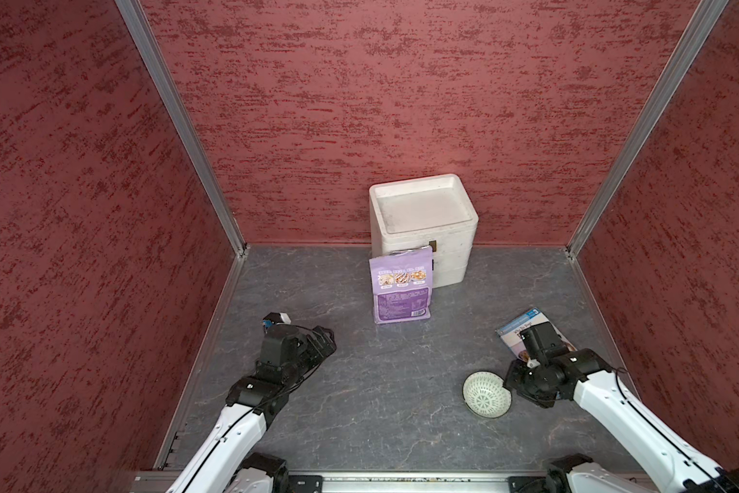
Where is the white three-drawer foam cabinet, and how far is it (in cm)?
(441, 214), 98.9 cm
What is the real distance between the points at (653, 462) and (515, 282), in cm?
73.0
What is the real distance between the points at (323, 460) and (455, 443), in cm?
30.9
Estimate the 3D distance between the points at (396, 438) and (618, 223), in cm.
88.2
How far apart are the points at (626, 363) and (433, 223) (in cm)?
68.6
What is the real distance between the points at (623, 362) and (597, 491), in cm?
55.3
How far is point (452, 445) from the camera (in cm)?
82.1
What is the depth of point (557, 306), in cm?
108.4
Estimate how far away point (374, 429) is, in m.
0.844
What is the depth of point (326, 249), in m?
1.234
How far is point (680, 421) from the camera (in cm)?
81.3
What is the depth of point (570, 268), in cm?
120.5
